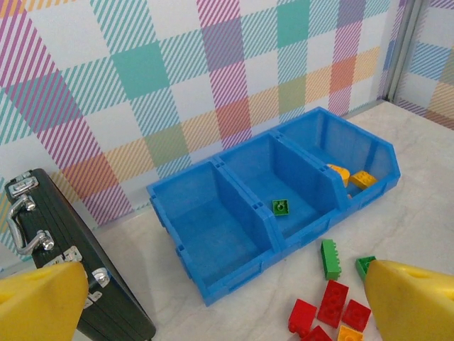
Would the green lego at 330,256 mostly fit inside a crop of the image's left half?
no
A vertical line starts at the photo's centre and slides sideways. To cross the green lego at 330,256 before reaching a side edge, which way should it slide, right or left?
right
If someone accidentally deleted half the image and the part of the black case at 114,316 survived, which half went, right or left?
right
